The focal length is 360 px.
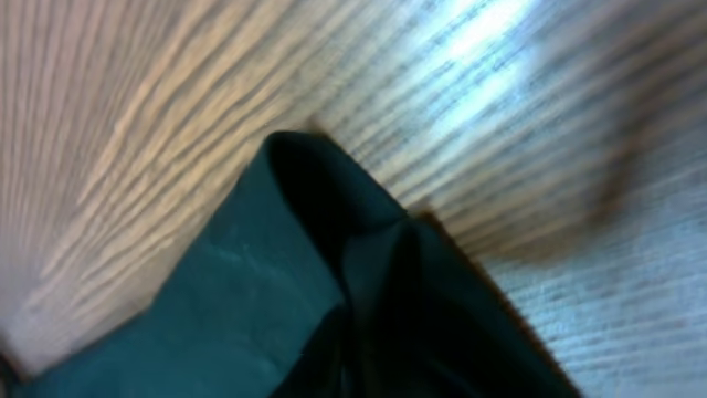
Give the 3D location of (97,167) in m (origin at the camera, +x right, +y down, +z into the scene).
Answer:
(-0.127, -0.015, 0.178)

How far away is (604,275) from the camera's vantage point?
0.272 ft

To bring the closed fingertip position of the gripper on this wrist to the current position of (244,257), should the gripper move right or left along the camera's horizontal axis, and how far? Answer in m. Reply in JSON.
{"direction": "left", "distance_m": 0.041}

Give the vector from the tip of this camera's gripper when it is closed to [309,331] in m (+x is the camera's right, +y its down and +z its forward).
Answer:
(-0.015, 0.016, 0.040)

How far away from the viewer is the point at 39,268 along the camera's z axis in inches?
10.99

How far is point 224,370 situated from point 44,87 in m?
0.167

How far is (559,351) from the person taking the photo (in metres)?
0.095

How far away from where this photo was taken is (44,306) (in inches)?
12.13

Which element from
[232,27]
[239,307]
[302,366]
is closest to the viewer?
[302,366]

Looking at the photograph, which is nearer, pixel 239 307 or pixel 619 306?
pixel 619 306

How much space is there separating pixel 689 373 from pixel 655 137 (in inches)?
2.22

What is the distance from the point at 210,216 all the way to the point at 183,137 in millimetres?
33

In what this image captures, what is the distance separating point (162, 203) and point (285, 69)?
96 millimetres

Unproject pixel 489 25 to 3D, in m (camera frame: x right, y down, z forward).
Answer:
(0.030, -0.037, 0.076)

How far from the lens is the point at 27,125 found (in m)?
0.199

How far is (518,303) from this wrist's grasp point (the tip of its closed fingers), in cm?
4.6

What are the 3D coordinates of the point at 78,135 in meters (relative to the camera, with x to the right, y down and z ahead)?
(-0.134, -0.031, 0.176)

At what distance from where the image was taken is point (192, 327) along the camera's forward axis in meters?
0.182

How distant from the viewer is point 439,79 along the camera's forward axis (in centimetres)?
8.5

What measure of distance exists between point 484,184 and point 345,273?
5.1 centimetres

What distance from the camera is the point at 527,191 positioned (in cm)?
8.5

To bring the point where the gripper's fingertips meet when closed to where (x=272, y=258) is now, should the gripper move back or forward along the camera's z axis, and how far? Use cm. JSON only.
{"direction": "forward", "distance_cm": 3.7}

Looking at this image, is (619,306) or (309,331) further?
(309,331)

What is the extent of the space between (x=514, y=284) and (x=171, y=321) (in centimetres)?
17.4

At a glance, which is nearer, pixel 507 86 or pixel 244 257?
pixel 507 86

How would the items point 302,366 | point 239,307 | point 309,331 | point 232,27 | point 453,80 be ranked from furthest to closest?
point 239,307
point 309,331
point 232,27
point 453,80
point 302,366

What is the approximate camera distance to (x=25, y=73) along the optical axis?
7.05 inches
